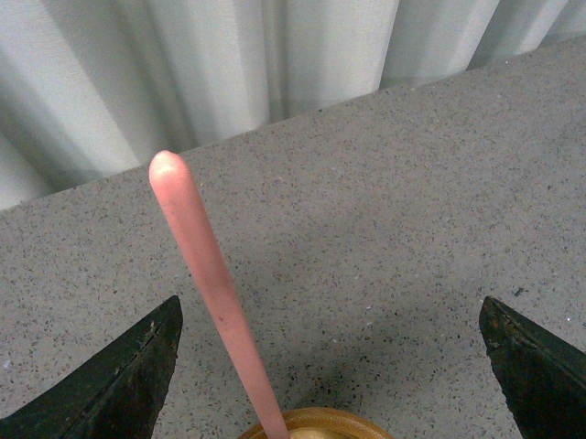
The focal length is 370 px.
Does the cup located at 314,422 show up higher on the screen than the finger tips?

no

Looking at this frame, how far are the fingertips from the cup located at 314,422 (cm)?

roughly 4.9 cm

